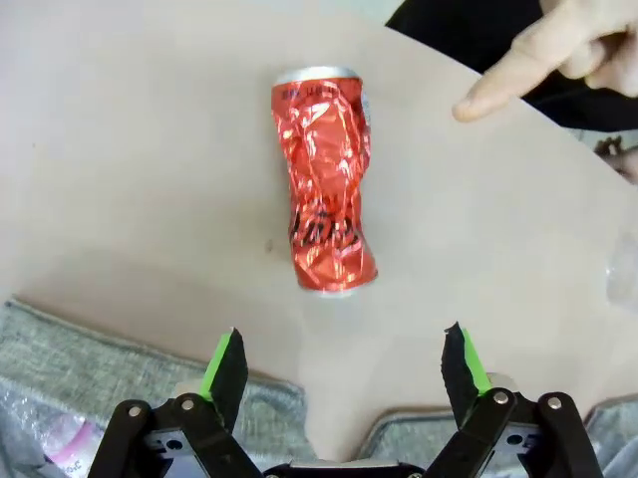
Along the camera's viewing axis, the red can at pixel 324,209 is 19.7 cm out.
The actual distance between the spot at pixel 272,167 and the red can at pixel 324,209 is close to 5.4 cm.
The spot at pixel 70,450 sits 19.9 cm from the camera.
